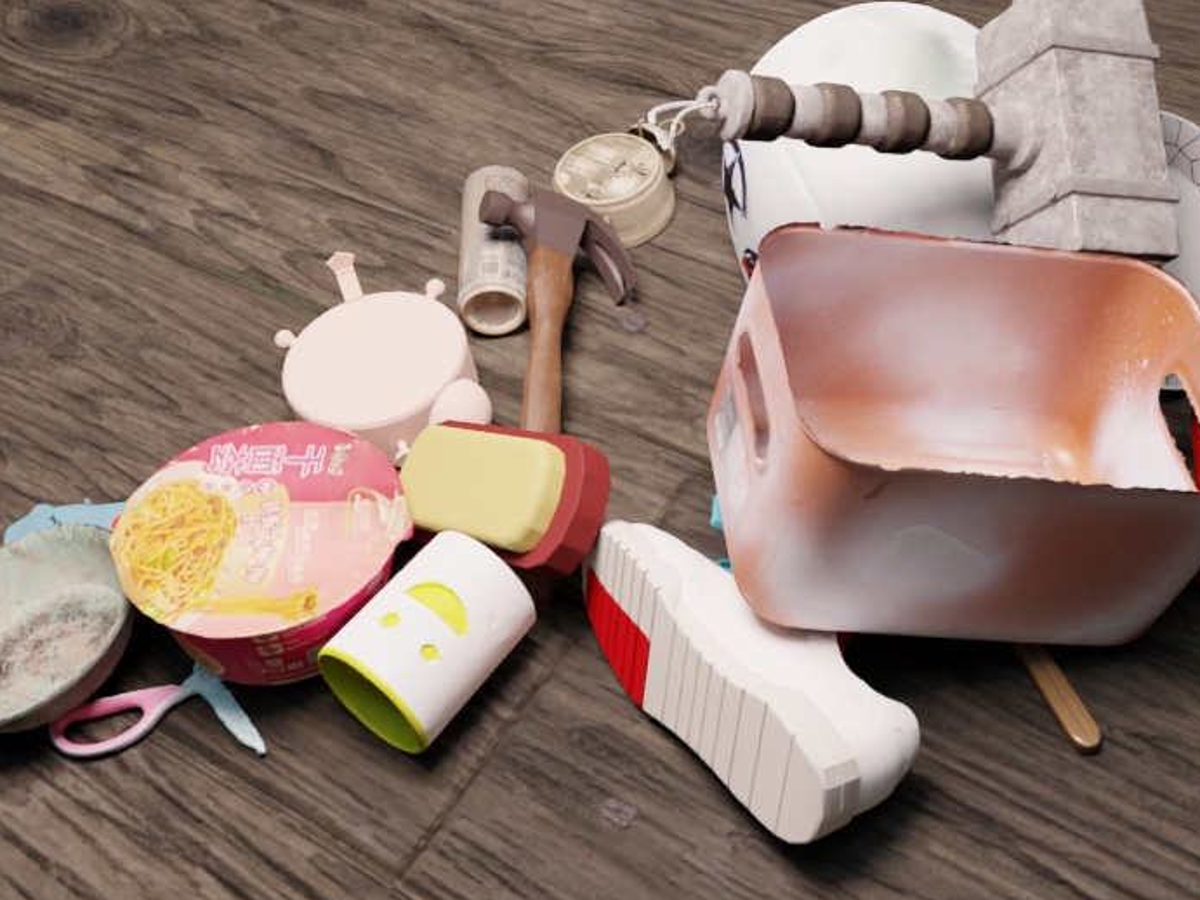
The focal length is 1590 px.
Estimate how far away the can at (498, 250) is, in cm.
118.7
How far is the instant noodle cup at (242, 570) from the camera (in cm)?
99.4
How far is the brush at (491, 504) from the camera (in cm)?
98.1
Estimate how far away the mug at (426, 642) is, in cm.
93.8
